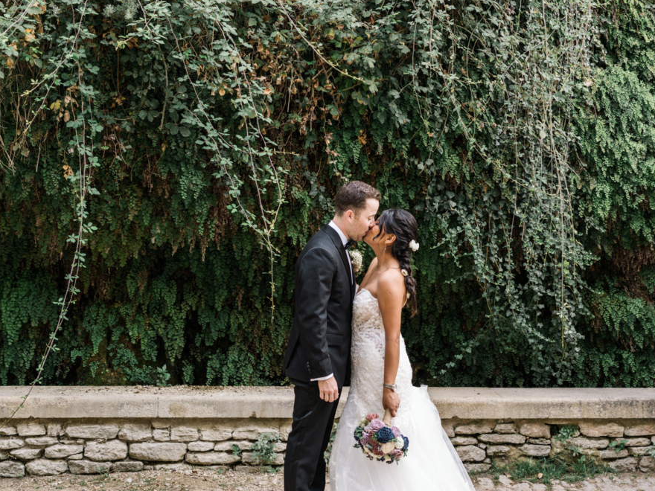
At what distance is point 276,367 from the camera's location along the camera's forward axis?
6.11 metres

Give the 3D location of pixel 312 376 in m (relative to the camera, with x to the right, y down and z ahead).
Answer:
(-0.07, 0.65, 3.90)

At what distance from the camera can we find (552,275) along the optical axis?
5.67 metres

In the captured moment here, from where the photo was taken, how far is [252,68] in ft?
16.6

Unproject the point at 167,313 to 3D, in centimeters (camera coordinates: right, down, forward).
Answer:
(-119, 50, 592)

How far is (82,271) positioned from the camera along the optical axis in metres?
5.87

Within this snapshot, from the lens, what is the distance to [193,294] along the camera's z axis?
5960 millimetres

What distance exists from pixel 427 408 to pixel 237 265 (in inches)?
88.7

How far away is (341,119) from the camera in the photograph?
5512 mm

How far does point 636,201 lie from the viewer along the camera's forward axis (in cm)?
568

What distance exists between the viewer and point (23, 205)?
5613 mm

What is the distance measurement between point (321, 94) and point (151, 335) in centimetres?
221

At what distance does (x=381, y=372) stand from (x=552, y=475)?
2.00 meters

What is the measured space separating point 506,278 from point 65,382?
11.4 ft

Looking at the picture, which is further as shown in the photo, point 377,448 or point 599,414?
point 599,414

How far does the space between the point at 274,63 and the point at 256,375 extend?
2.37 metres

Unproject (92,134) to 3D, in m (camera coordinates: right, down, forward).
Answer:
(-1.49, -0.71, 4.99)

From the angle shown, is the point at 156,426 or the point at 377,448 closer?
the point at 377,448

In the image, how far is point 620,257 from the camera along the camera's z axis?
5.96 metres

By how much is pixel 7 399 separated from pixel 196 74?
250 centimetres

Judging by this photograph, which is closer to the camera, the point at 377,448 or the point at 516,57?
the point at 377,448
